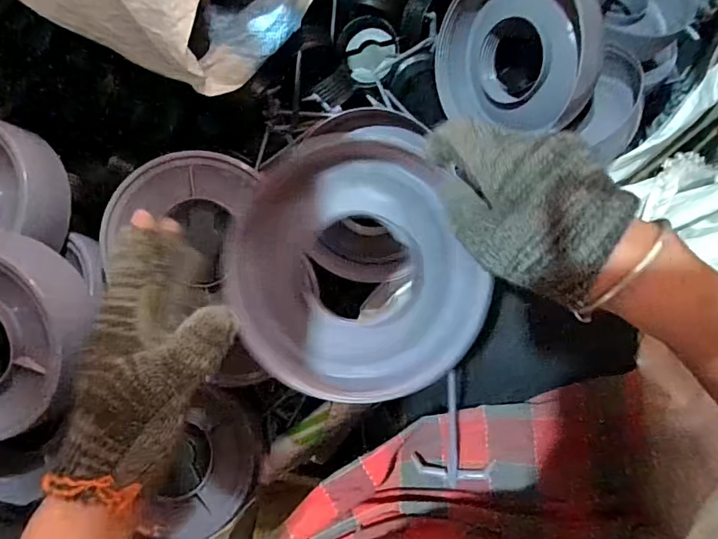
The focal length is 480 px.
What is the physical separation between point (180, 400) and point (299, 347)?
9.2 cm

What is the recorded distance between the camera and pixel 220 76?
0.479 meters

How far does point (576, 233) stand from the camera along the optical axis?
0.232 meters

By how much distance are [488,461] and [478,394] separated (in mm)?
55

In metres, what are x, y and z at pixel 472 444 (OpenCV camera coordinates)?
(0.092, 0.142, 0.393)

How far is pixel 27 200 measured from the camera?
15.34 inches

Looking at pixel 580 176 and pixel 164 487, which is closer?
pixel 580 176

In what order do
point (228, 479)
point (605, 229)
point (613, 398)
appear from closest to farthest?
point (605, 229), point (613, 398), point (228, 479)

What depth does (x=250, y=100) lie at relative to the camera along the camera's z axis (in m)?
0.522

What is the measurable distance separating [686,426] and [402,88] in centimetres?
41.0

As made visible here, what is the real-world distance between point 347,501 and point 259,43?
43.1 centimetres

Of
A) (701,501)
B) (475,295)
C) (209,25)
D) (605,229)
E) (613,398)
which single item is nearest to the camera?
(605,229)

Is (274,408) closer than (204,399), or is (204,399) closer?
(204,399)

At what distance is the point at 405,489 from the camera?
0.399 metres

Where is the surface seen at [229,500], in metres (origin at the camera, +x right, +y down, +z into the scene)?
(-0.120, 0.214, 0.446)

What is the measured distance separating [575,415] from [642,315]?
0.205m

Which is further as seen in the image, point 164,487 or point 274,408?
point 274,408

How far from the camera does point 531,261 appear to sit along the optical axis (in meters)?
0.243

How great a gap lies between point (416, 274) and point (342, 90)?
32.0 cm

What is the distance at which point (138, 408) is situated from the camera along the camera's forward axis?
0.235 meters

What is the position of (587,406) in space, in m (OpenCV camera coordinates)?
(0.197, 0.118, 0.417)

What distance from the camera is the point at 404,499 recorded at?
1.297ft

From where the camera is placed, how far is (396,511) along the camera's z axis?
1.247ft
